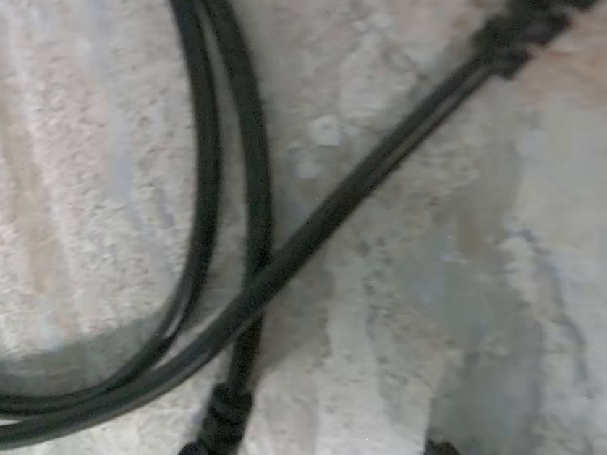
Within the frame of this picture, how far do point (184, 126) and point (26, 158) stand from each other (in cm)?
4.5

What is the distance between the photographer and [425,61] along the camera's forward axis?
0.09 meters

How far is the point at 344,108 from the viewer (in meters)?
0.09

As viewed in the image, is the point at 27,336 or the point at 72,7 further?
the point at 27,336

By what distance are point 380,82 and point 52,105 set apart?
78mm

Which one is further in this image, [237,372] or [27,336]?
[27,336]

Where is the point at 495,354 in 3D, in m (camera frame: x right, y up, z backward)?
(0.036, -0.022, -0.093)

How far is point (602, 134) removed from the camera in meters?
0.08

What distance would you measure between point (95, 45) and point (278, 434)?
9.1 cm

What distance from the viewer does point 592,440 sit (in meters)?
0.09

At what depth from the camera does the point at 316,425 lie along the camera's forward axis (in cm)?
10.8

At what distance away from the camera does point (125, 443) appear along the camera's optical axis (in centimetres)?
12.5

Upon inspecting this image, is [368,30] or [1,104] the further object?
[1,104]

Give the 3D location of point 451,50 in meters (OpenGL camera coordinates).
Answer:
(0.027, 0.030, -0.085)

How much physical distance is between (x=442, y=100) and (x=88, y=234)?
0.09 m

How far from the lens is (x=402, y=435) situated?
10.2 centimetres

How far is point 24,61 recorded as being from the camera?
0.12 metres
